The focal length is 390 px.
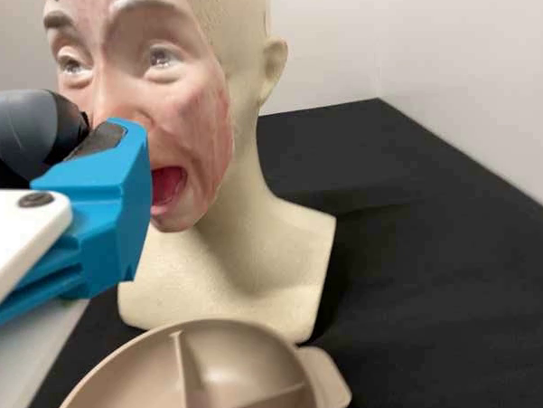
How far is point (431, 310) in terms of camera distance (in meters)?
0.352

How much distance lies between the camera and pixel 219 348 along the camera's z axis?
0.317 metres

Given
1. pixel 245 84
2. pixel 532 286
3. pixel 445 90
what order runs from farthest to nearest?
pixel 445 90, pixel 532 286, pixel 245 84

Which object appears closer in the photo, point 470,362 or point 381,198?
point 470,362

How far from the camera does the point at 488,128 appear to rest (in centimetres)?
55.0

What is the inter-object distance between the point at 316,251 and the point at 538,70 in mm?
346

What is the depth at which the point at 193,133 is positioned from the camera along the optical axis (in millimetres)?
246

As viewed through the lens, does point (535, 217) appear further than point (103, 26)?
Yes

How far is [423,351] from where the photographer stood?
0.319 meters

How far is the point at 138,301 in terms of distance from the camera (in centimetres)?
37.6

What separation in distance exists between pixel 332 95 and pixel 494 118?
1.373 ft

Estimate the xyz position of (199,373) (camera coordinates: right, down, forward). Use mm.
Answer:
(-57, 134, 311)

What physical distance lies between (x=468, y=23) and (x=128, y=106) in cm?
52.7

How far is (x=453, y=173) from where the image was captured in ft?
1.815

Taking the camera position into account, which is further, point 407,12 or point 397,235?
point 407,12

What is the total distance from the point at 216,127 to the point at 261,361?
0.180 metres

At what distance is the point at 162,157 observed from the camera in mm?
249

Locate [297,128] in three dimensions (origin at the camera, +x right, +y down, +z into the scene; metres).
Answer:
(0.055, -0.158, 0.809)

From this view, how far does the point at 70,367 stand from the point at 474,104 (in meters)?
0.599

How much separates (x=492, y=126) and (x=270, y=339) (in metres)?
0.444

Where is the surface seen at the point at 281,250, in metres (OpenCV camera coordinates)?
(0.009, 0.042, 0.351)

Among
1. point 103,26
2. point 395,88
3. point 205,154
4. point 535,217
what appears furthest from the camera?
point 395,88

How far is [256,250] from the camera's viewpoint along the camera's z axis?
0.346 metres
